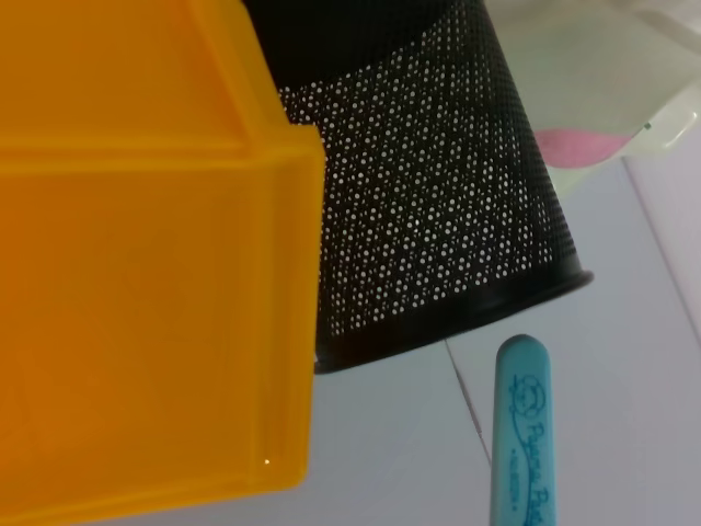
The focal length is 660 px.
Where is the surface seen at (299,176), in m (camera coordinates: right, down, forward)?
(-0.011, -0.016, 0.121)

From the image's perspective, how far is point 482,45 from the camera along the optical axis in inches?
7.09

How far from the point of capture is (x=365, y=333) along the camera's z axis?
0.541ft

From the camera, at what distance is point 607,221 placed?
0.727 m

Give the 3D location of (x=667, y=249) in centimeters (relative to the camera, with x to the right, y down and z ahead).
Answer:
(36.6, -1.8, 79.2)

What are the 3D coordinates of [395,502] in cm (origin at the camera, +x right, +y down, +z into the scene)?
(2.5, 15.6, 43.8)

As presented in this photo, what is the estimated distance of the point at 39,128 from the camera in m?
0.090

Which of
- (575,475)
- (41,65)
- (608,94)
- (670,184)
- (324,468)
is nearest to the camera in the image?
(41,65)

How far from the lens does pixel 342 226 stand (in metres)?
0.169

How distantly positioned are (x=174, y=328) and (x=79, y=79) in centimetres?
5.7

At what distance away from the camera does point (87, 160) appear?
0.315 ft

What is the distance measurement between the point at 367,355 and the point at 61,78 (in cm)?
9.6

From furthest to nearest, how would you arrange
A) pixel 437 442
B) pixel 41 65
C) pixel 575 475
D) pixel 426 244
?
1. pixel 575 475
2. pixel 437 442
3. pixel 426 244
4. pixel 41 65

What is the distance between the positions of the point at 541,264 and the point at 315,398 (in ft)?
0.931

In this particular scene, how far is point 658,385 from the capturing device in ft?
2.256

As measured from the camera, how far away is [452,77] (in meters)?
0.174

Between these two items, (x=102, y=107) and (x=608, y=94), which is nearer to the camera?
(x=102, y=107)

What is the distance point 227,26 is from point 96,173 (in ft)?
0.114

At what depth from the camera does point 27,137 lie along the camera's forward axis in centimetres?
8.9

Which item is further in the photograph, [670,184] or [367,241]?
[670,184]

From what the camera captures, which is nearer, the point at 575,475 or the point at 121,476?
the point at 121,476

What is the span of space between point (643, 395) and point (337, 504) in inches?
15.27
